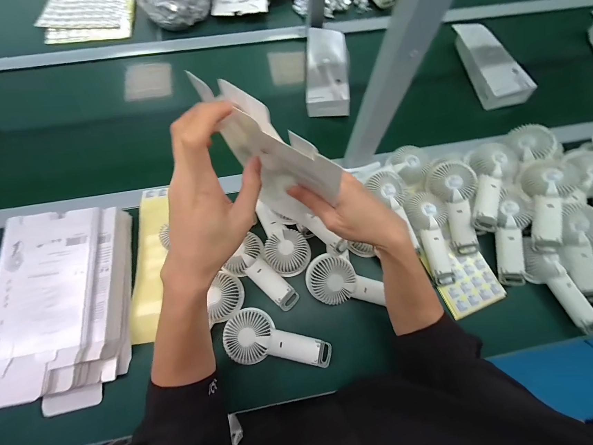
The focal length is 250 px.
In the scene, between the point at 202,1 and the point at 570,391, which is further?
the point at 570,391

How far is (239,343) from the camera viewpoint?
41.2cm

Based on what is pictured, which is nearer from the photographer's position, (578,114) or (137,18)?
(137,18)

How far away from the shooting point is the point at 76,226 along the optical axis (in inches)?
17.37

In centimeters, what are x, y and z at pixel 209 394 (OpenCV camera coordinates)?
(-11.3, 22.4, 33.1)

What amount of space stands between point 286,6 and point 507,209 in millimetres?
758

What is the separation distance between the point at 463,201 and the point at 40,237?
0.756m

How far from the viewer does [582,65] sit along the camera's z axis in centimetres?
71.1

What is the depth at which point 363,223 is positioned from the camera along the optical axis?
277 millimetres

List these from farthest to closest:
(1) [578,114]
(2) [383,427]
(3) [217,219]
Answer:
(1) [578,114]
(2) [383,427]
(3) [217,219]

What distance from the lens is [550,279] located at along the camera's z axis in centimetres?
45.9

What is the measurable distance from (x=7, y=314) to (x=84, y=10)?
786 mm

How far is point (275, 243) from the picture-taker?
1.552 ft

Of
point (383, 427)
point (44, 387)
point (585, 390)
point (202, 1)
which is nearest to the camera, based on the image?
point (383, 427)

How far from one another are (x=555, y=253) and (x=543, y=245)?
0.020m

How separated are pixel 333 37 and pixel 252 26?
0.242 meters

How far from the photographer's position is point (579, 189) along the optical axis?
473mm

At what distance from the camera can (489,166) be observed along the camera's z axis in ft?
1.585

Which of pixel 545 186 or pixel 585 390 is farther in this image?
pixel 585 390

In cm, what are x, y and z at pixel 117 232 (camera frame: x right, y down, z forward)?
(-32.8, 1.8, 46.9)

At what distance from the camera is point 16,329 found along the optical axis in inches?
15.46

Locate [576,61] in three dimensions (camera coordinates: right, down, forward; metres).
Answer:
(0.799, -0.458, 0.727)

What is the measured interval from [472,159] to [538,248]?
0.657ft
